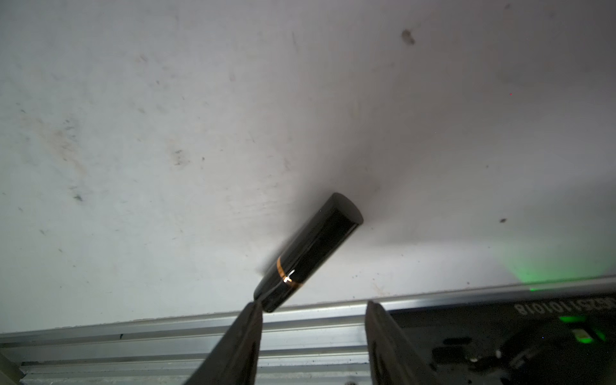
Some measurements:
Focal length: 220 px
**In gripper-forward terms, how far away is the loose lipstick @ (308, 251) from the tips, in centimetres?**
2.1 centimetres or so.

